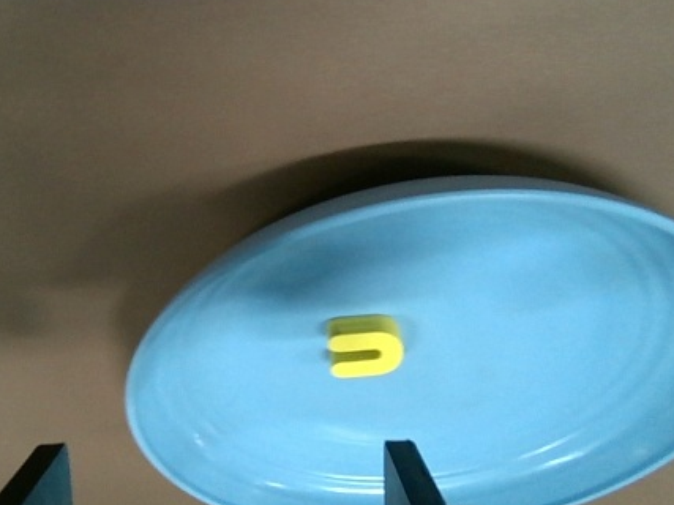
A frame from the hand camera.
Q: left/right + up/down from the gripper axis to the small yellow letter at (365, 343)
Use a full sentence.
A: The sideways and vertical offset from the gripper's axis to the small yellow letter at (365, 343) is 1.7 inches right and 0.8 inches up.
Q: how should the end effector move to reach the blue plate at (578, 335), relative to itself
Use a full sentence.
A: The displacement from the fingertips to the blue plate at (578, 335) in the end-effector frame is 4.6 inches right, 0.8 inches up and 1.7 inches forward.
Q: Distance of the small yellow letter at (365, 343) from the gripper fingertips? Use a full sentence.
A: From the end effector fingertips to the small yellow letter at (365, 343) it is 2.3 inches.
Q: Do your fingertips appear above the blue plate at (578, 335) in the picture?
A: No.
